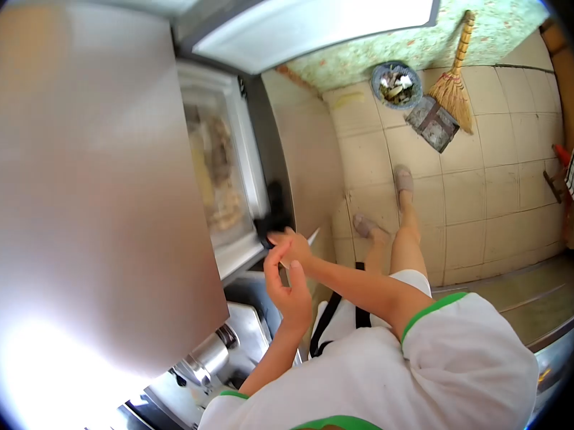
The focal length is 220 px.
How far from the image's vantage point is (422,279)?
47.7 centimetres

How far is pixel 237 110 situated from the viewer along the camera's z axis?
530mm

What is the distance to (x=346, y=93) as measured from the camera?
3.423ft

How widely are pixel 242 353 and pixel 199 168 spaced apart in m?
0.632

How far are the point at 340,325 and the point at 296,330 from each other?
0.474ft

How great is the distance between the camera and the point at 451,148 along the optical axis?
0.872 meters

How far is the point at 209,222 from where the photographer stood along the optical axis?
1.539 feet

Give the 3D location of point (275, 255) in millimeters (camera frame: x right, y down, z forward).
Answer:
(-16, 60, 326)

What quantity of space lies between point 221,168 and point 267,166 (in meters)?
0.131

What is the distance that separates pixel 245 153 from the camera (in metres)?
0.545

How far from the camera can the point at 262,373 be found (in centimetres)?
31.8

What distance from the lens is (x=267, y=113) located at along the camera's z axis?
1.757 ft

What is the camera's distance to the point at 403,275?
0.476 meters

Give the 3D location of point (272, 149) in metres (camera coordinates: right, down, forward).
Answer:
(-0.036, -0.170, 0.557)

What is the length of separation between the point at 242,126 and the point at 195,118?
0.143 meters

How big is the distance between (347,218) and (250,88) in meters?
0.942

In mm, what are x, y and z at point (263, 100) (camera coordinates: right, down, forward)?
(-60, -303, 528)
